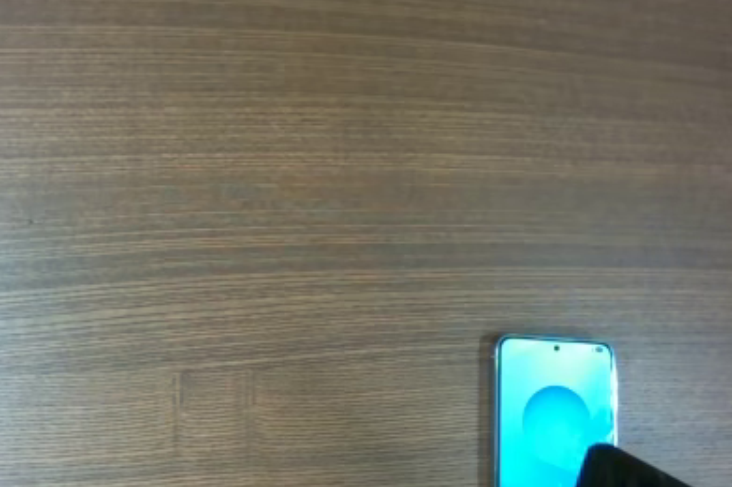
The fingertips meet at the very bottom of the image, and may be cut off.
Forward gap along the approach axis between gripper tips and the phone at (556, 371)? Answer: 0.202 m
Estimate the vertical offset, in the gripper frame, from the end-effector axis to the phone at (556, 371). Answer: down 0.127 m
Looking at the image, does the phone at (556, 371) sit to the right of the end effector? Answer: yes
